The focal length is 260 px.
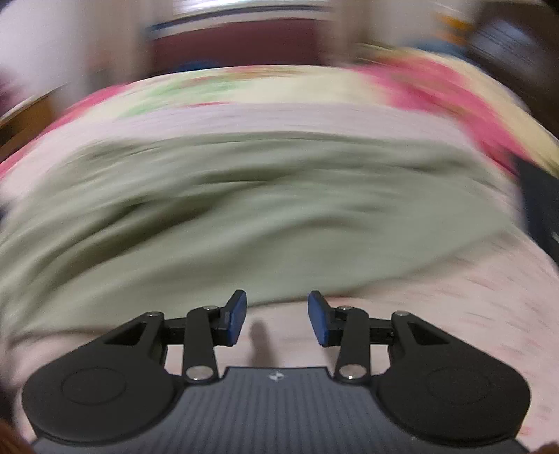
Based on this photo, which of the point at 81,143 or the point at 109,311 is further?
the point at 81,143

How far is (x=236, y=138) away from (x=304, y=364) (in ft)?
1.081

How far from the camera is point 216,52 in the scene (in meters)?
1.687

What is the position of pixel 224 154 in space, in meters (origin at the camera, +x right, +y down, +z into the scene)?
(-0.070, -0.106, 0.337)

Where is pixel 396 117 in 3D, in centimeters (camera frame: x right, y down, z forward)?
(25.8, -24.7, 47.3)

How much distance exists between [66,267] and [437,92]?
78.1 cm

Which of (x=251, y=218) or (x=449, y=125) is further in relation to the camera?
(x=449, y=125)

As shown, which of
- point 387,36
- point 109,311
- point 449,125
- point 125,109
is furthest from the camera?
point 387,36

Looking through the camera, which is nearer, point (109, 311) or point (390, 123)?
point (109, 311)

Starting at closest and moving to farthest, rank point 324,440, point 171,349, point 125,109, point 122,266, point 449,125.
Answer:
point 324,440
point 171,349
point 122,266
point 449,125
point 125,109

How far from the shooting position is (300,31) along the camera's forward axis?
1.544 metres

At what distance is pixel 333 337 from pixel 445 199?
26.4 cm

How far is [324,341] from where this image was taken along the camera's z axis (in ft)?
0.285

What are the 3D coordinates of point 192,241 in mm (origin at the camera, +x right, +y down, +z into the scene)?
(-76, 7, 231)

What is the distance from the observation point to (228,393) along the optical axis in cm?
4.8

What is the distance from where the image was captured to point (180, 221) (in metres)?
0.257

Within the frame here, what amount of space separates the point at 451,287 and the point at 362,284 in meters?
0.087

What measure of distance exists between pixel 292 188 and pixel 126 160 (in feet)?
0.936

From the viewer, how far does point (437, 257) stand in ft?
0.706

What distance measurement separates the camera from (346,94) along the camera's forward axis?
57.6cm

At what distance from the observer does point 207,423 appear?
0.128 feet

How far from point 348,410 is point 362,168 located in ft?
0.993

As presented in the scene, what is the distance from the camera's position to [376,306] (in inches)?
7.56
